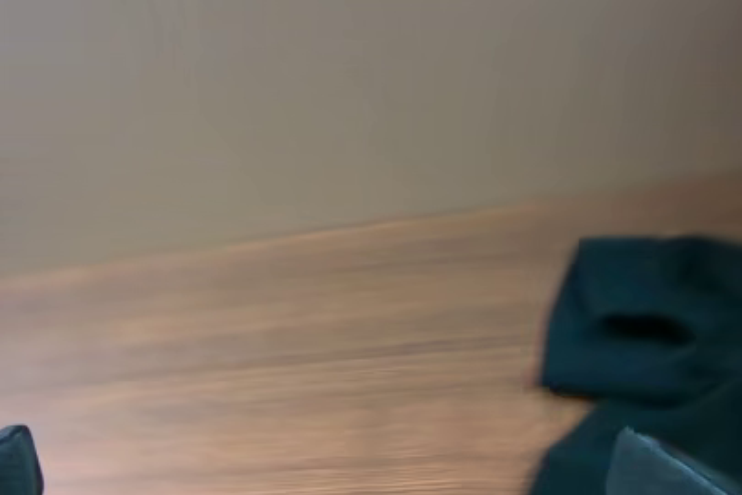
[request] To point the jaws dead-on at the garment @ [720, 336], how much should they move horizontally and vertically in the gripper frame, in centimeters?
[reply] right 23.3, then down 13.3
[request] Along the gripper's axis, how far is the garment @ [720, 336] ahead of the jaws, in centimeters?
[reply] 23.5
